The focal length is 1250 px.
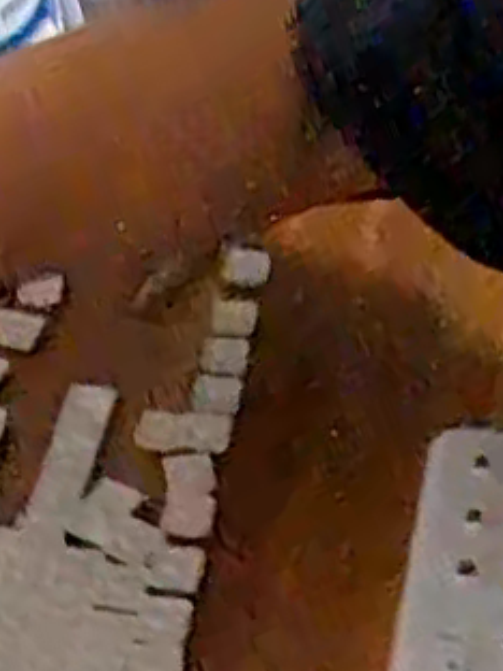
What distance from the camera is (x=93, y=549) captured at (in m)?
0.45

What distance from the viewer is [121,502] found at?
1.512 ft

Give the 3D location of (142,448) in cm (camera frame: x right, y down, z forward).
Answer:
(-4.2, 4.4, 48.2)

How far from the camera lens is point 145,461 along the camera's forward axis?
18.74 inches

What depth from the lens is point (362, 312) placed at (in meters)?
0.53

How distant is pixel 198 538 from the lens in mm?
452

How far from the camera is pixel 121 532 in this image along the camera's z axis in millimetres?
452

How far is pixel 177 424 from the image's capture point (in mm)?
492

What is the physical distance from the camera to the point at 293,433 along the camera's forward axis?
493 mm

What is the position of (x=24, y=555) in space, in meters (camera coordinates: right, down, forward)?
(-0.082, 0.080, 0.448)

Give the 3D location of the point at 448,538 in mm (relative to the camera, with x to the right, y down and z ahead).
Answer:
(70, 73, 443)

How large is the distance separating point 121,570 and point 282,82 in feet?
0.62

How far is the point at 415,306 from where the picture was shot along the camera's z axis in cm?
53.0
